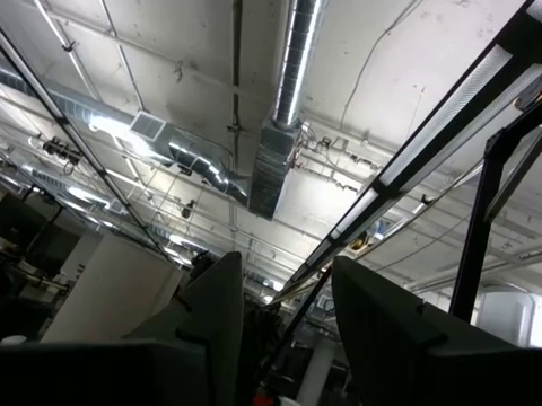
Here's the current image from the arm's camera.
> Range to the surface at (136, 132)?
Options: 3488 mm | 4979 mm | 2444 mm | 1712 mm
3488 mm
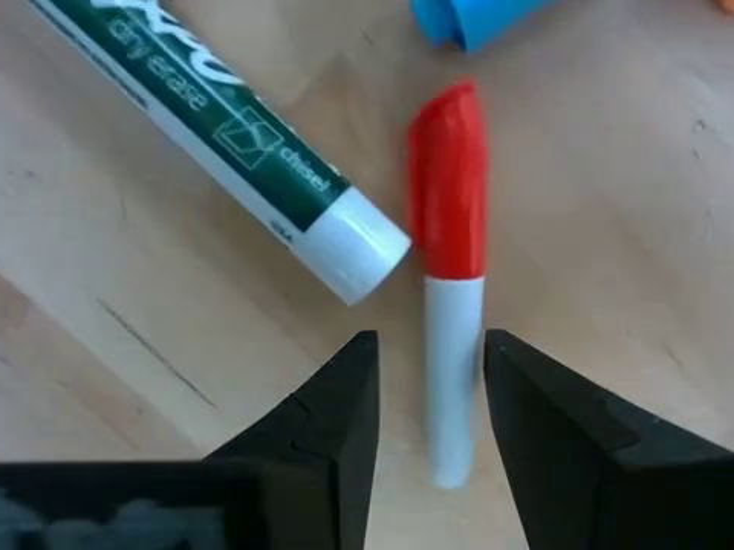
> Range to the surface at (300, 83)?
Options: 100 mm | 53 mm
100 mm
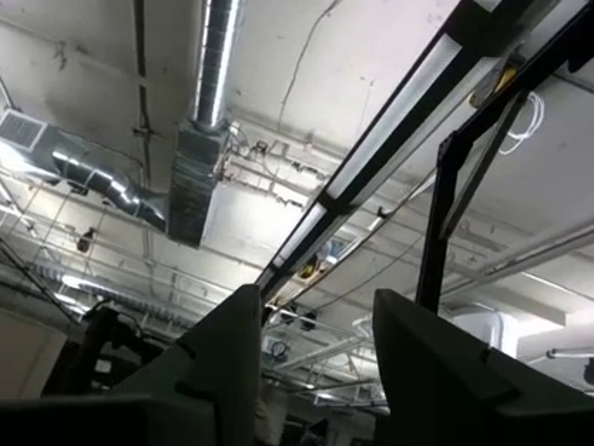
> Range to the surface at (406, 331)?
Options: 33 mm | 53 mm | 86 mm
86 mm
